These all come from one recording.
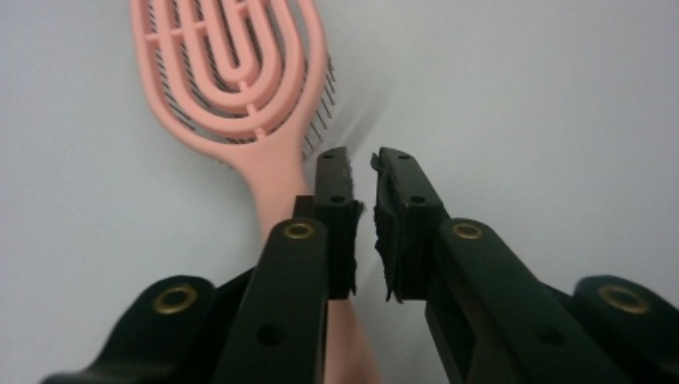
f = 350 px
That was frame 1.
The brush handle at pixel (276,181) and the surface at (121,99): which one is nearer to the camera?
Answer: The brush handle at pixel (276,181)
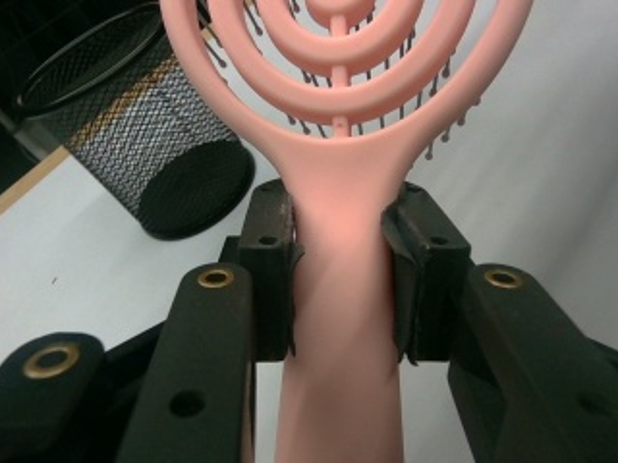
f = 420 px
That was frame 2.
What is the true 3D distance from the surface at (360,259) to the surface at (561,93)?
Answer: 18.0 cm
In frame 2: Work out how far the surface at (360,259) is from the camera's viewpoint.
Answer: 9.1 cm
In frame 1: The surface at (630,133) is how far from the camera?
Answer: 14.5 cm
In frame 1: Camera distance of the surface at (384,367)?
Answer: 12.6 cm
